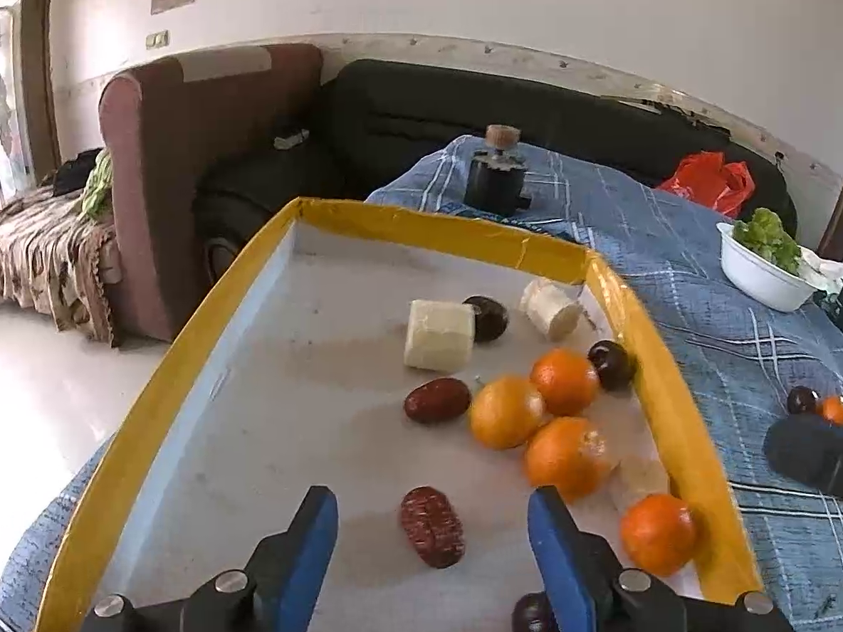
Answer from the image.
- Would the dark plum need a longer hook than the orange at (658, 532) to pull it in to the camera?
- yes
- If the dark plum were perfectly sharp in this shot, would any blur on the red date come from it being in front of the focus or behind the focus?
- in front of the focus
- In a selfie-style mirrored version of this photo, is the dark plum on the right side?
- no
- To set a sponge in the same half of the image as the dark plum, should the robot put it in the right or left half?
- right
- Looking at the front of a transparency of this image, is the orange at (658, 532) on the left or right of the red date?
- right
- If the yellow-rimmed tray at (678, 393) were pushed directly away from the centre of the photo, which way would it move in the image, right or left?
- right
